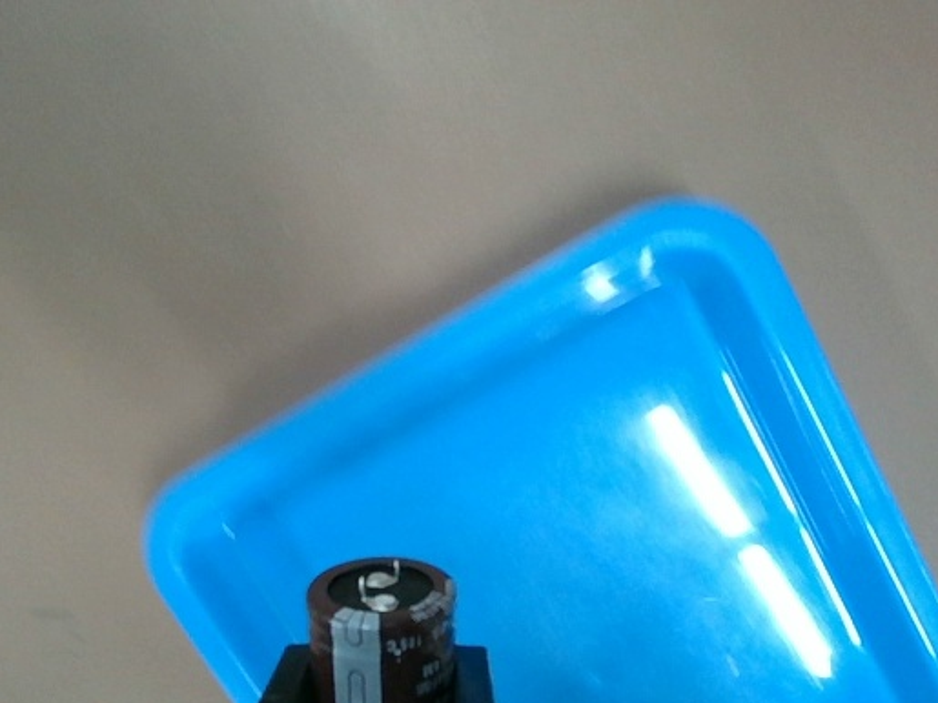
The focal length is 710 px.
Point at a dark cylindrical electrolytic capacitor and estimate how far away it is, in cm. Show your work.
Location: (379, 611)
Edges: (319, 692), (452, 692)
Size in the image = 452 - 319 = 133 px
Actual size: about 2.6 cm
Distance from the camera = focal length * actual size / size in the image = 710 * 2.6 / 133 = 13.9 cm
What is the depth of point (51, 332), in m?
0.30
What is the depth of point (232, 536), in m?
0.30
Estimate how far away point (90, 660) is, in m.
0.33
